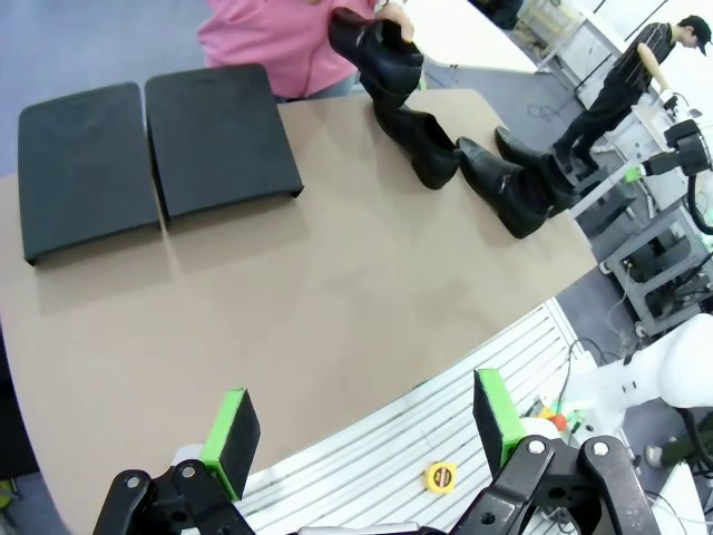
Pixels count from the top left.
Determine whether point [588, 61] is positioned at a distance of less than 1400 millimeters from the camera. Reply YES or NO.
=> NO
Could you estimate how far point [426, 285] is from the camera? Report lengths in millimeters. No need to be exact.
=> 698
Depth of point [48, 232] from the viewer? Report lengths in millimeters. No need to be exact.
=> 442
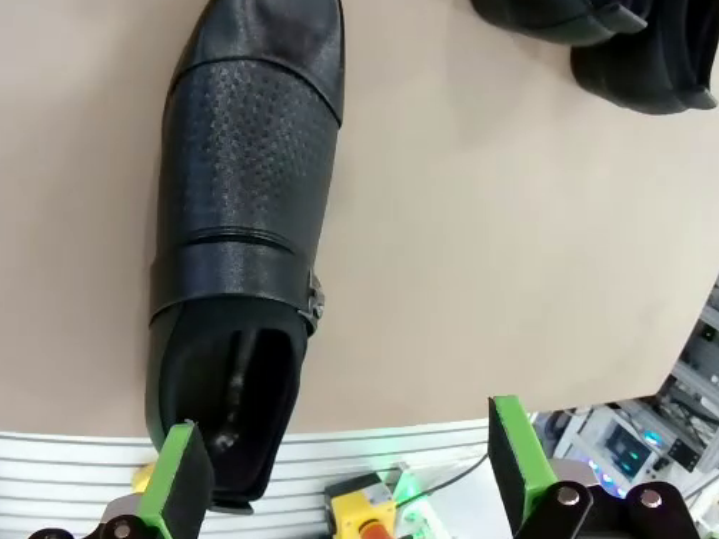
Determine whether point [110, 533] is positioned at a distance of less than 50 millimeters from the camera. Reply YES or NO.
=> NO
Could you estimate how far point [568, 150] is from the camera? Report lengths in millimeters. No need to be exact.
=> 412
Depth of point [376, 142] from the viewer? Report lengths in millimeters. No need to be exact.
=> 316
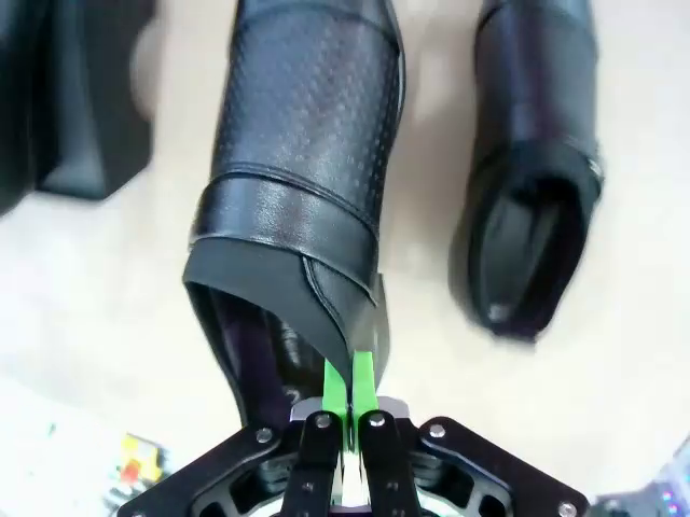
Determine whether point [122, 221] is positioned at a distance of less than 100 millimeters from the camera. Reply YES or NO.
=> NO
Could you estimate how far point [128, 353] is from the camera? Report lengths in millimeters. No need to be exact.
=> 370
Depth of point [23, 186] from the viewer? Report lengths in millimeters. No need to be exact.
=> 195
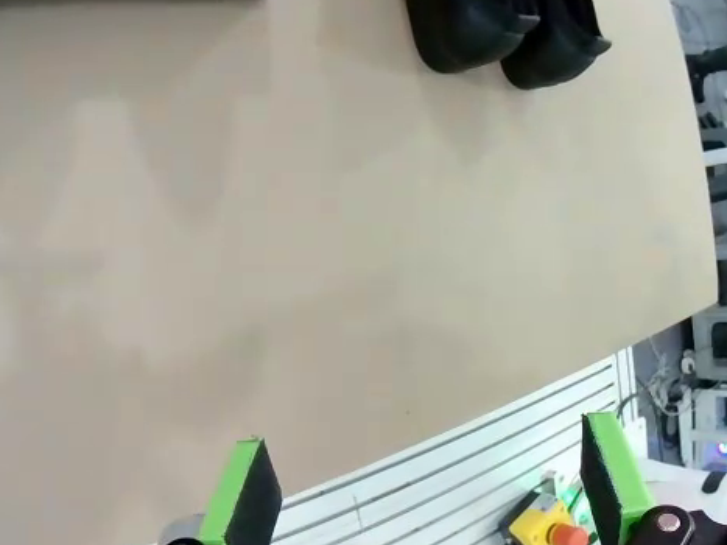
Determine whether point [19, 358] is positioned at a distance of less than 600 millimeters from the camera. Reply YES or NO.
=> YES
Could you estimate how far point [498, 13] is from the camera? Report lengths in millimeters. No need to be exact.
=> 399
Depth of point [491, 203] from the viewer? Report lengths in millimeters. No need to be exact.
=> 501
